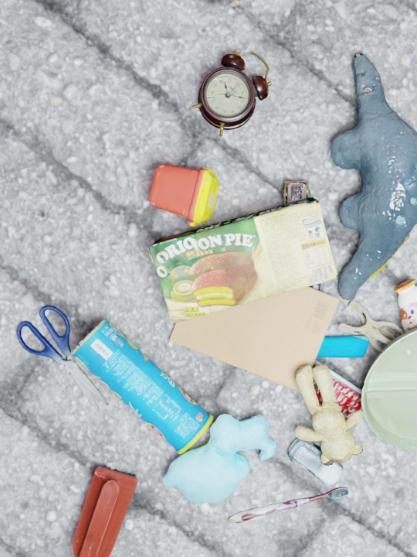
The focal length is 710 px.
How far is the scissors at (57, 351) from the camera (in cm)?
102.0
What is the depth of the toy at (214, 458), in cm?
103.8
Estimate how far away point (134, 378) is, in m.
0.97
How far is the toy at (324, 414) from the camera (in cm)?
102.7
